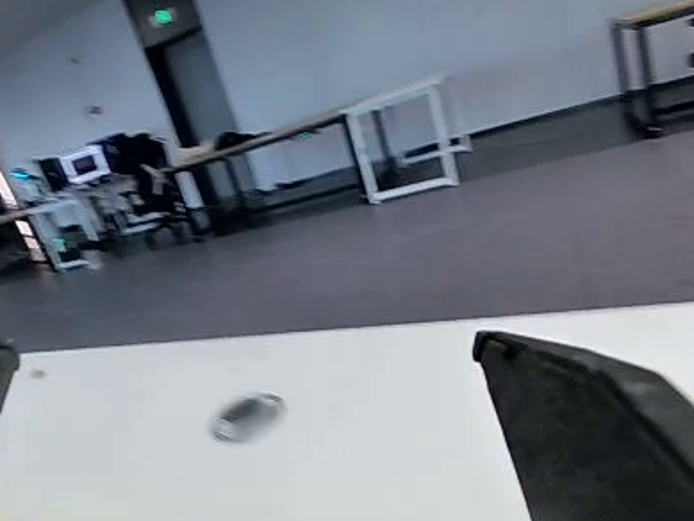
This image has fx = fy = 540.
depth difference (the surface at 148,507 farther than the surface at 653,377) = 26.1 cm
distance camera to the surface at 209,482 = 34.2 cm
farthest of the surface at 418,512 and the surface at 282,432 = the surface at 282,432
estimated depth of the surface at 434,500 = 28.5 cm
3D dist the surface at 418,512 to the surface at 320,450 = 8.3 cm
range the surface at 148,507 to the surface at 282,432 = 10.1 cm
